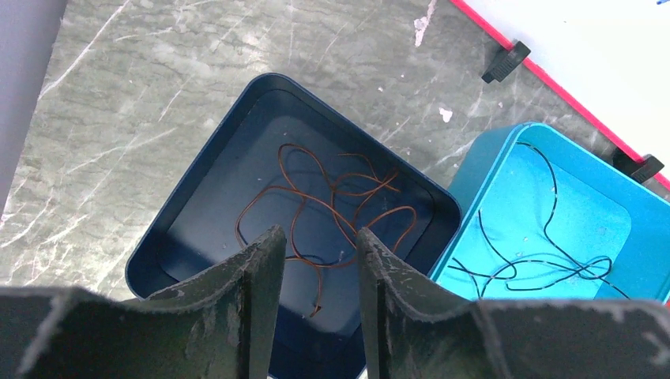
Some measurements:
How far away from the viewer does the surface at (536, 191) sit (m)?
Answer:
0.32
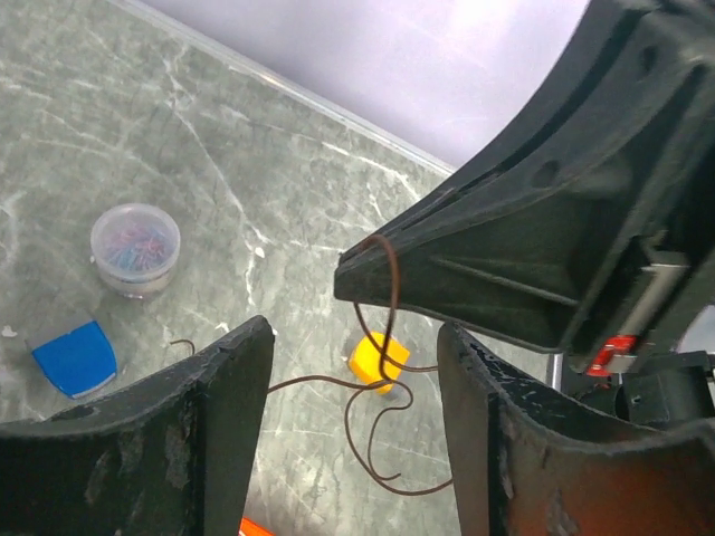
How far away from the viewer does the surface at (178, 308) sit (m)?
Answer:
0.39
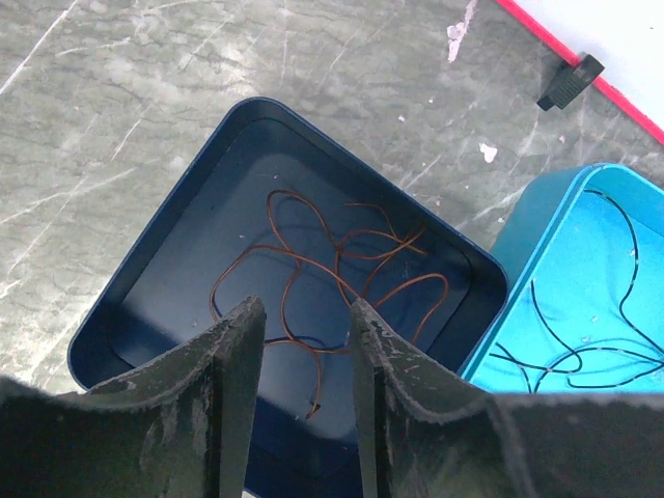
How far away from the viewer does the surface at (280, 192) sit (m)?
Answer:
0.28
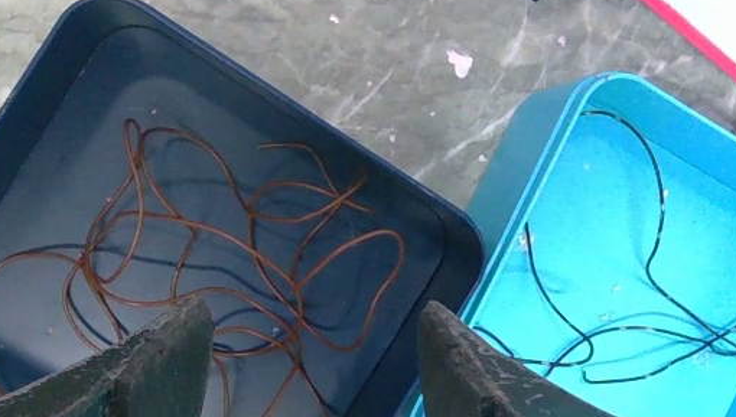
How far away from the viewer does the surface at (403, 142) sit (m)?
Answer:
0.30
